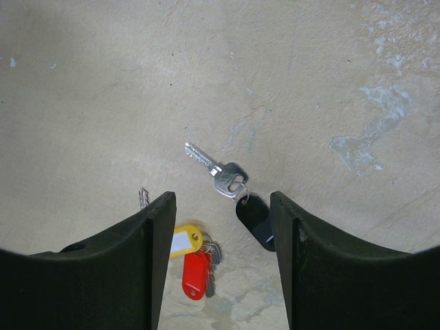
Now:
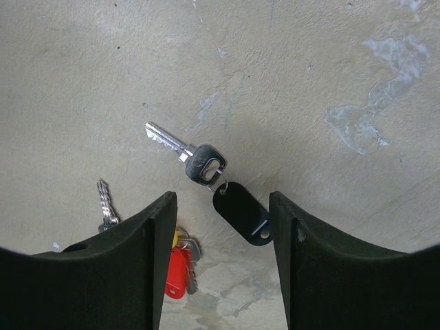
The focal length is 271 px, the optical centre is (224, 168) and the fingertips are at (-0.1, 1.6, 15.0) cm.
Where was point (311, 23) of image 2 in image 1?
[319, 73]
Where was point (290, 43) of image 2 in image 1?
[303, 87]
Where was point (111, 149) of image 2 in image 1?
[155, 163]
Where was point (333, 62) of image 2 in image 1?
[336, 102]
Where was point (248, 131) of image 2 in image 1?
[267, 153]
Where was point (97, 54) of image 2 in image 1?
[153, 89]
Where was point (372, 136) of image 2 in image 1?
[368, 161]
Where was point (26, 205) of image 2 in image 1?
[76, 207]
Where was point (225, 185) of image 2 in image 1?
[247, 197]
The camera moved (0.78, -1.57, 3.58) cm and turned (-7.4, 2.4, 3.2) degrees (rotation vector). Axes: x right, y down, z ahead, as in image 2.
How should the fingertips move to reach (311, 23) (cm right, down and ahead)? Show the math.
Match in image 1: (319, 73)
Lens distortion: small
Without the rotation = (319, 73) rotated by (7.4, -2.4, -3.2) degrees = (305, 28)
Shift in x = 305 - 311 = -6 px, too small to triangulate
Depth by eye ≈ 13.0 cm
Right of the camera = (x - centre x) × depth / focal length = (311 - 224) × 13.0 / 271 = 4.2 cm
Down from the camera = (y - centre y) × depth / focal length = (23 - 168) × 13.0 / 271 = -7.0 cm
From the fingertips = (right, down, depth) - fingertips = (4.2, -7.0, 13.0) - (-0.1, 1.6, 15.0) = (4.3, -8.6, -2.0) cm
Between the fingers? no
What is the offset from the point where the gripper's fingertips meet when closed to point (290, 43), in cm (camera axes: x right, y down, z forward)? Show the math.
Match in image 1: (303, 87)
Lens distortion: small
Without the rotation = (303, 87) rotated by (7.4, -2.4, -3.2) degrees = (289, 44)
Shift in x = 289 - 290 = -1 px, too small to triangulate
Depth by eye ≈ 13.5 cm
Right of the camera = (x - centre x) × depth / focal length = (290 - 224) × 13.5 / 271 = 3.3 cm
Down from the camera = (y - centre y) × depth / focal length = (43 - 168) × 13.5 / 271 = -6.2 cm
From the fingertips = (right, down, depth) - fingertips = (3.3, -6.2, 13.5) - (-0.1, 1.6, 15.0) = (3.4, -7.8, -1.5) cm
Between the fingers? no
